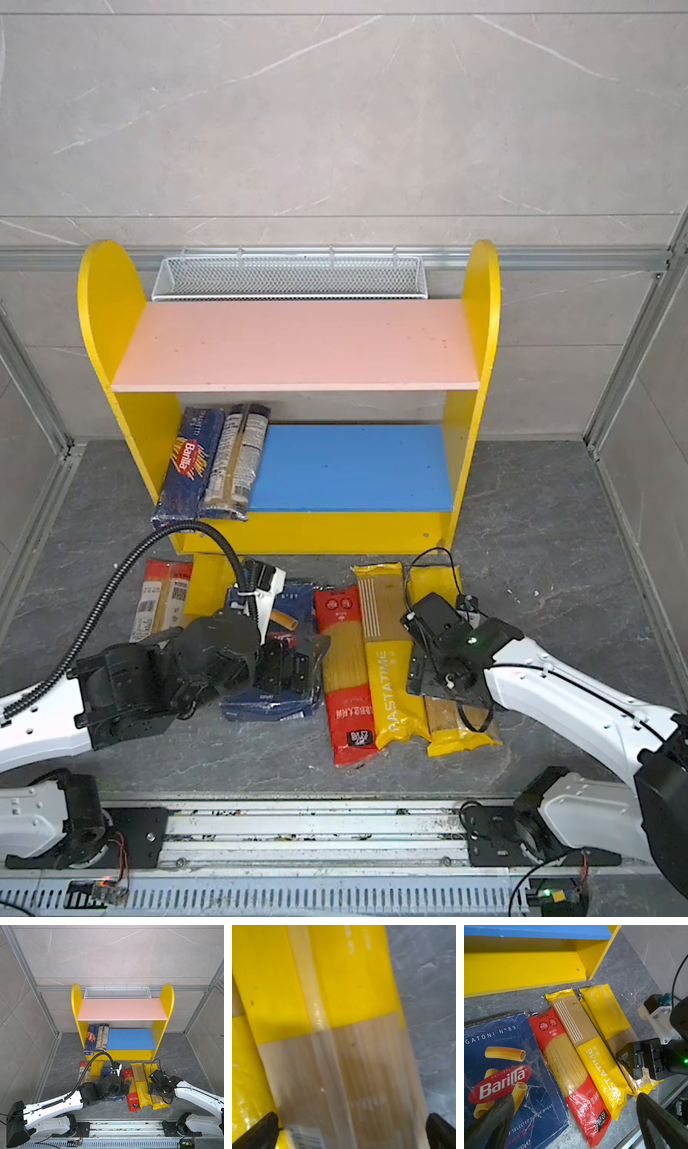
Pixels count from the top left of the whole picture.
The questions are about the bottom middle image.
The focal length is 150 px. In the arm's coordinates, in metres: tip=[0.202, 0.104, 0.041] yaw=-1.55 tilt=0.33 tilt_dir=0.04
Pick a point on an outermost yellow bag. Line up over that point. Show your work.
Outermost yellow bag: at (346, 991)
Spot straight below the gripper: (352, 1089)
Offset right in the picture: about -0.003 m
Offset up in the picture: about 0.071 m
Picture right, in the arm's axes = (cos(yaw), sin(yaw)) = (cos(-1.55), sin(-1.55)) = (0.021, -1.000)
Picture up, in the arm's axes = (-sin(yaw), cos(yaw)) = (1.000, 0.021)
Move = offset right * picture right + offset up * picture up = -0.003 * (0.021, -1.000) + 0.071 * (1.000, 0.021) = (0.071, 0.004) m
New position = tip + move = (0.202, 0.104) + (0.071, 0.004) = (0.273, 0.108) m
Length of the move = sqrt(0.071^2 + 0.004^2) = 0.071 m
Already lined up (within 0.02 m)? 0.071 >= 0.02, so no
